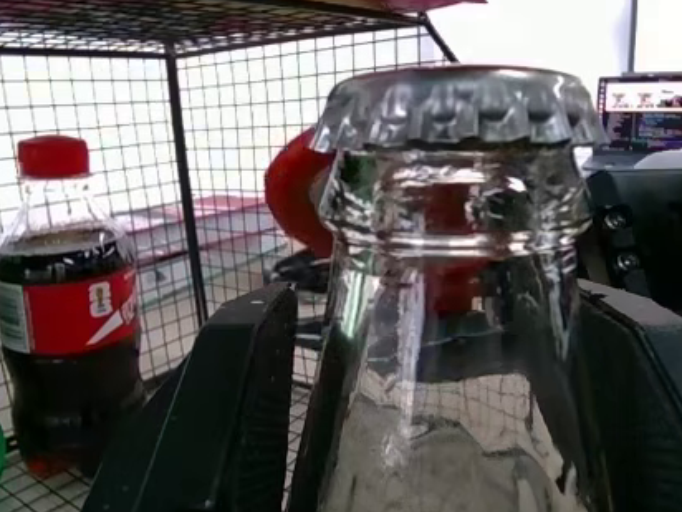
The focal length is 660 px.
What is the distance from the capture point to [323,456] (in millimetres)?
75

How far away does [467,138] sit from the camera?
70mm

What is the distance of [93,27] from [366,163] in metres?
0.252

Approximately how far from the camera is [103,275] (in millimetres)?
311

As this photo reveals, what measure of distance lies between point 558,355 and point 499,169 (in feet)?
0.074

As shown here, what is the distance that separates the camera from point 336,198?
8.0cm

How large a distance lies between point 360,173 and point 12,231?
0.273 metres

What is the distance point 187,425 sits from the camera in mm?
66

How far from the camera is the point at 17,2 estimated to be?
8.37 inches

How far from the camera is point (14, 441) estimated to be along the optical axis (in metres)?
0.349

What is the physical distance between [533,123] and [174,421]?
0.163 feet

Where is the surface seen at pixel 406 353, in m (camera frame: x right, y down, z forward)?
(0.008, 0.011, 0.075)

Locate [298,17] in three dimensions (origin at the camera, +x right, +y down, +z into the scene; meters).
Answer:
(-0.018, -0.102, 0.282)

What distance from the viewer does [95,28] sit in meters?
0.293

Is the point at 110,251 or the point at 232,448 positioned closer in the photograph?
the point at 232,448

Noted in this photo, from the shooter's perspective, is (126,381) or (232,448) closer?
(232,448)

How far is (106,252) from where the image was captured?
0.312 metres

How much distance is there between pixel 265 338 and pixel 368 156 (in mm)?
26

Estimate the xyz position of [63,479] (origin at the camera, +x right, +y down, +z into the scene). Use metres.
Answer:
(-0.140, 0.113, 0.337)

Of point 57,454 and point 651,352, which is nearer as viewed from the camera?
point 651,352
